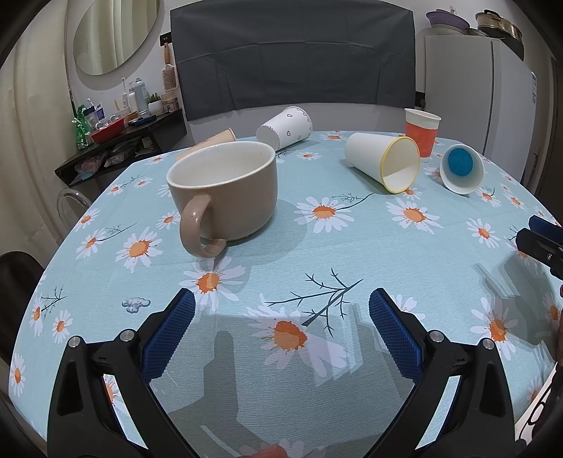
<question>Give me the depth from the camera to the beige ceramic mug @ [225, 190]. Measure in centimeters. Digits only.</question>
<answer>14.6</answer>
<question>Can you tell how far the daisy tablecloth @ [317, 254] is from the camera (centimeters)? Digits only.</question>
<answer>18.0</answer>
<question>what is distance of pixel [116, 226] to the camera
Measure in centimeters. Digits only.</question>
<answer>23.7</answer>
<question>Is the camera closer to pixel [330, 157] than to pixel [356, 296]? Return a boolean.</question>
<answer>False</answer>
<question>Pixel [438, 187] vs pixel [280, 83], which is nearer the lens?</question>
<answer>pixel [438, 187]</answer>
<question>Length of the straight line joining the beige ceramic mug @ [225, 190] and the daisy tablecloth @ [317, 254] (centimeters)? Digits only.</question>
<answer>9.0</answer>
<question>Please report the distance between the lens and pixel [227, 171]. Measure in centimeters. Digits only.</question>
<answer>22.2</answer>
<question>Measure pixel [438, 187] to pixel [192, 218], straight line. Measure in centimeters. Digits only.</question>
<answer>32.2</answer>
